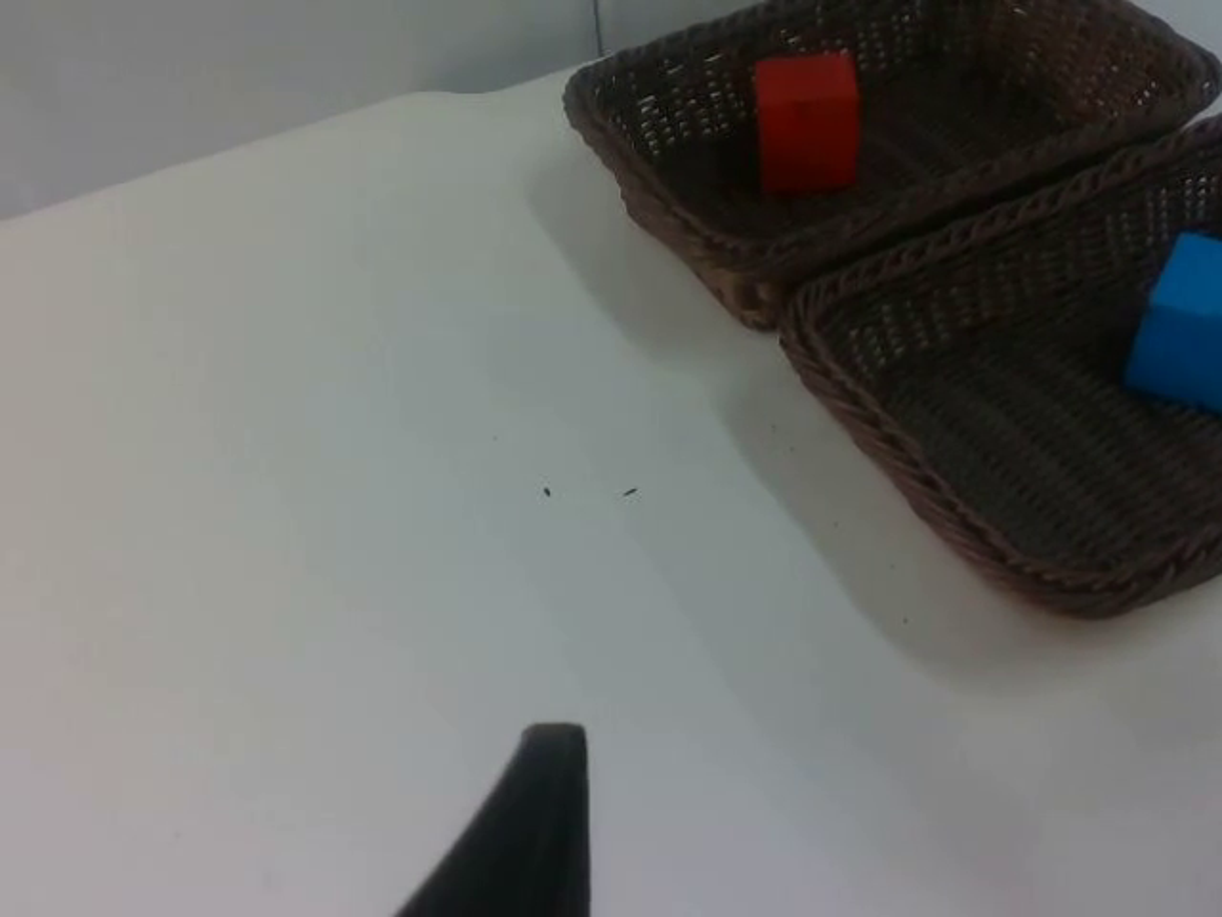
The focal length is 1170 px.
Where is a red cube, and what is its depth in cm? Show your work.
Pixel: (802, 121)
Edges: (805, 55), (813, 191)
Span in the image = sqrt((813 - 805)^2 + (191 - 55)^2) = 136 px
Physical span: about 6.8 cm
Distance = focal length * physical span / span in the image = 1170 * 6.8 / 136 = 58.5 cm
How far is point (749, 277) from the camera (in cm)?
50.8
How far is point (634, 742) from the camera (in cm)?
43.8
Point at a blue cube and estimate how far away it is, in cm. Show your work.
Pixel: (1182, 325)
Edges: (1173, 247), (1173, 402)
Span in the image = 402 - 247 = 155 px
Physical span: about 6.5 cm
Distance = focal length * physical span / span in the image = 1170 * 6.5 / 155 = 49.1 cm
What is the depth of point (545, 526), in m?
0.51
